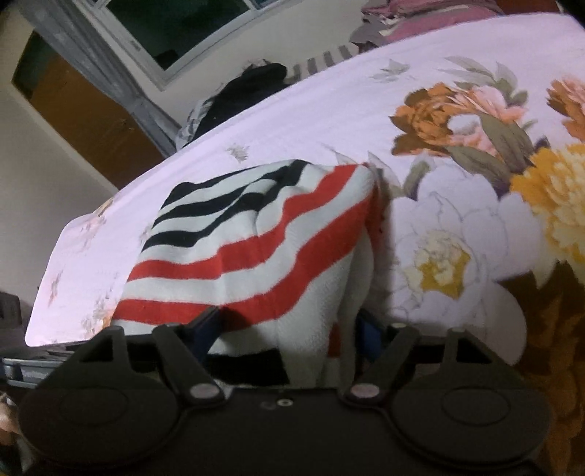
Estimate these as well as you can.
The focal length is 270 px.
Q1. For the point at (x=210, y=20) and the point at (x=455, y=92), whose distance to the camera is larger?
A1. The point at (x=210, y=20)

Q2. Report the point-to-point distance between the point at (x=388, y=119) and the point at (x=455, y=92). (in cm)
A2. 7.9 cm

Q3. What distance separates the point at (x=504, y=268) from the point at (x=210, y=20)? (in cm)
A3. 203.0 cm

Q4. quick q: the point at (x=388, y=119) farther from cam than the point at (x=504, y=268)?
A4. Yes

